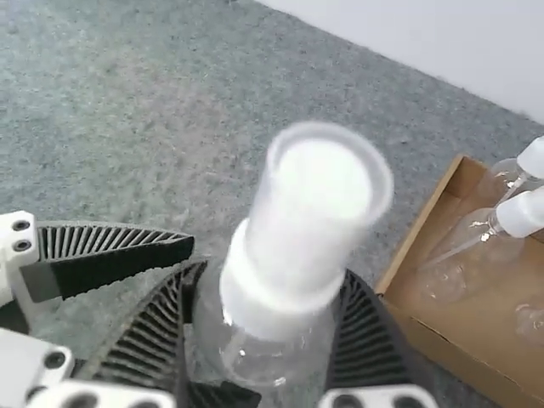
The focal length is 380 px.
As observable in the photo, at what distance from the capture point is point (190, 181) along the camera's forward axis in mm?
369

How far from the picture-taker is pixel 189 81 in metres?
0.44

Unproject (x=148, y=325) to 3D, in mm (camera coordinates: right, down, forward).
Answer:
(-31, 29, 92)

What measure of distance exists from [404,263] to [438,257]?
1.55 inches

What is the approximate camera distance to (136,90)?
0.43m

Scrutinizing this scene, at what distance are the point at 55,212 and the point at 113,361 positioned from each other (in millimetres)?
315

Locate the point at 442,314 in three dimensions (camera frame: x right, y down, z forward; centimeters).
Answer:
(13.0, 8.7, 30.7)

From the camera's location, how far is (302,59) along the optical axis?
18.53 inches

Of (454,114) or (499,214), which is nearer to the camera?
(499,214)

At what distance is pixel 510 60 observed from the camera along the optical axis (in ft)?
1.32

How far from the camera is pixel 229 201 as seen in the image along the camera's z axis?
0.36m

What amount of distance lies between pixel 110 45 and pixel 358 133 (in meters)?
0.32

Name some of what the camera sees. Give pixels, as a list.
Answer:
- bottle [293, 229]

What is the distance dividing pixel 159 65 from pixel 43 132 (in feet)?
0.48

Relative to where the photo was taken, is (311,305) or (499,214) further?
(499,214)

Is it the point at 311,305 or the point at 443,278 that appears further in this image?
the point at 443,278

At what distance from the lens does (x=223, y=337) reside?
108 millimetres

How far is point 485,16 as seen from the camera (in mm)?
387
